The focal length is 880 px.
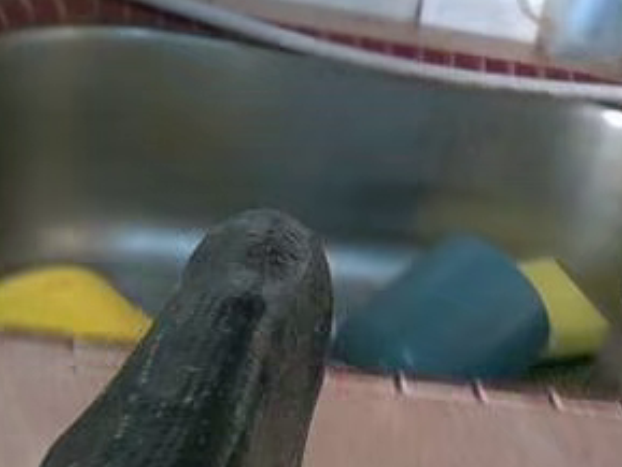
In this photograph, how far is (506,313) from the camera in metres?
0.414

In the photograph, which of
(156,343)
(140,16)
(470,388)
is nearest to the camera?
(156,343)

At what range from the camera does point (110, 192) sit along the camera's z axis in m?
0.522

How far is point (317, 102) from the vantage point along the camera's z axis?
51.4 centimetres

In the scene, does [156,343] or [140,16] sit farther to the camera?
[140,16]

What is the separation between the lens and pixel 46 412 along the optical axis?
0.188 metres

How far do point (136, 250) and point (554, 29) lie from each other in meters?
0.292

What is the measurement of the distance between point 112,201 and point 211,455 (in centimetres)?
47.5

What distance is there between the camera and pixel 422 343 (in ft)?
1.359

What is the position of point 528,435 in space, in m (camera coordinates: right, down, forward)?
(0.051, 0.047, 0.199)

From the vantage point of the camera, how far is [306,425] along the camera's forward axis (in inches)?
3.65

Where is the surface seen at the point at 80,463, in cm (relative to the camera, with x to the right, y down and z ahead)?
(-1.6, 1.6, 6.5)

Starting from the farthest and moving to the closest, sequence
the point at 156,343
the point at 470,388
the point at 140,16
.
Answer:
1. the point at 140,16
2. the point at 470,388
3. the point at 156,343

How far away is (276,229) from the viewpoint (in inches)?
3.87

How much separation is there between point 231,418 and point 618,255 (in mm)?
499

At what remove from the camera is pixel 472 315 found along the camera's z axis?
0.417m

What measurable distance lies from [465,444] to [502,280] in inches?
9.44

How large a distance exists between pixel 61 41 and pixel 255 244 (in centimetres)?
42.2

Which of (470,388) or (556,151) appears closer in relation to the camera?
(470,388)

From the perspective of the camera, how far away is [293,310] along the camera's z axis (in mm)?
84

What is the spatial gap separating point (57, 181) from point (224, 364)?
0.453 meters

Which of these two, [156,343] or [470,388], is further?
[470,388]

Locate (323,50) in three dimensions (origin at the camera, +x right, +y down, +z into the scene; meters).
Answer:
(0.008, -0.106, 0.498)
